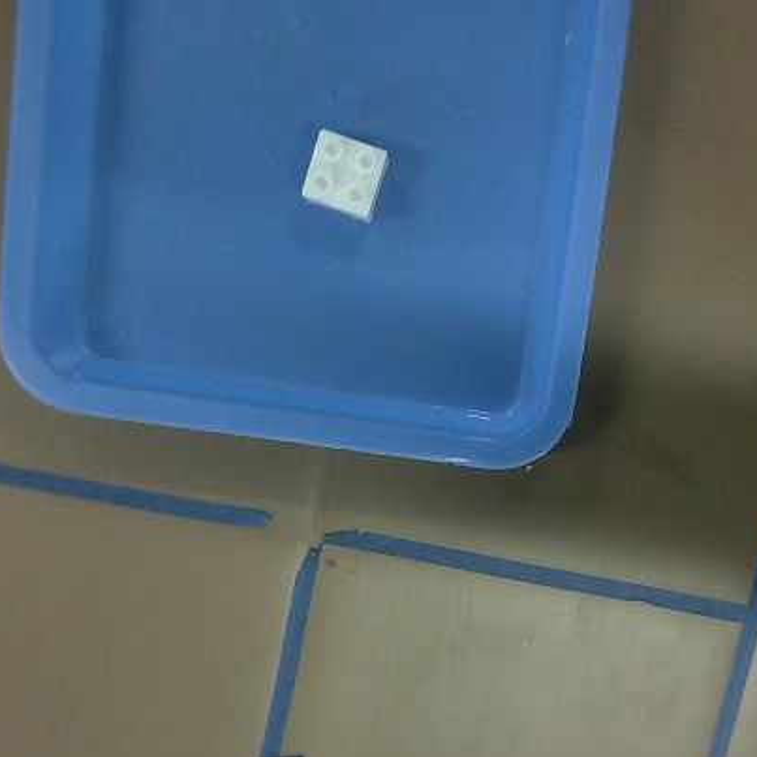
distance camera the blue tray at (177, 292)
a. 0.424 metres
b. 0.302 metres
a
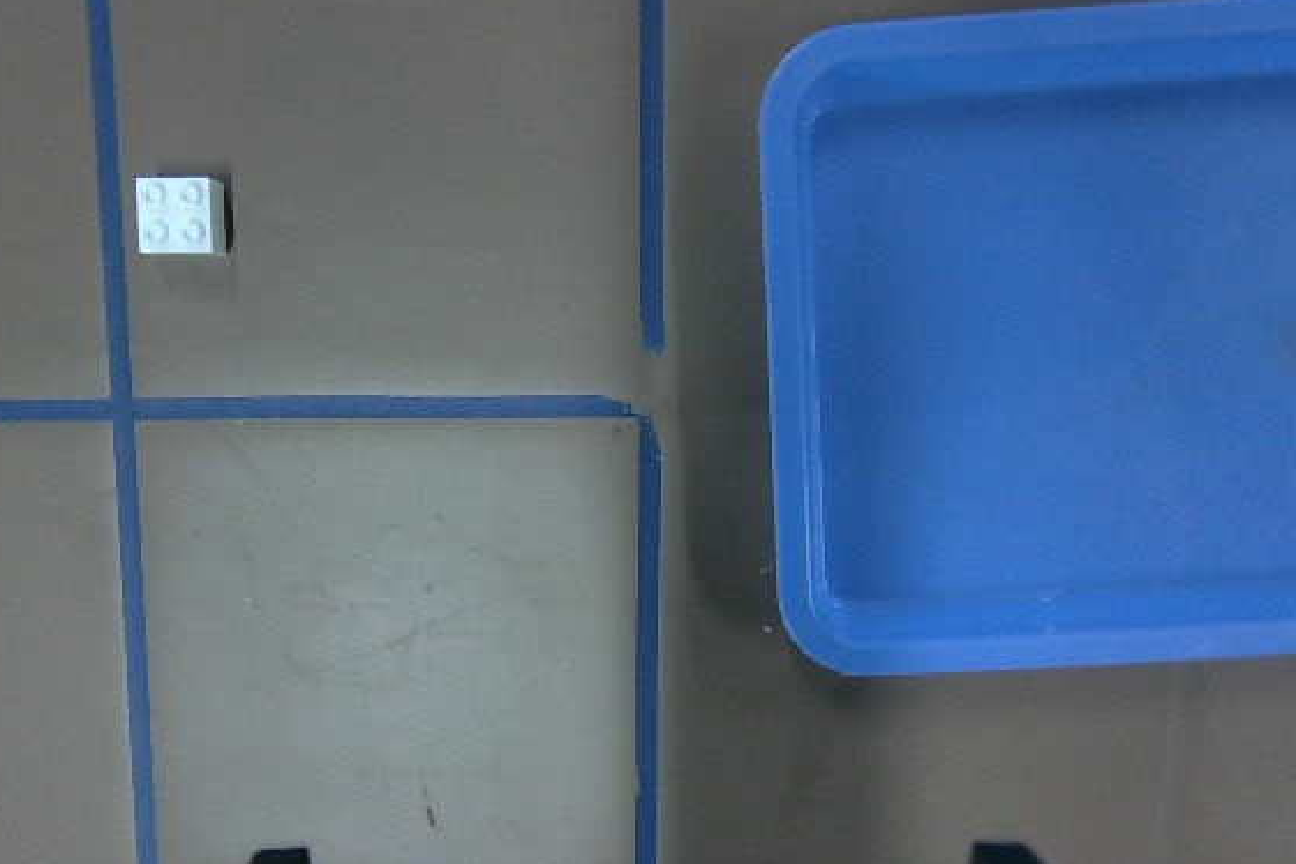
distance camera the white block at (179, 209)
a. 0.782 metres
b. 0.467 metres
b
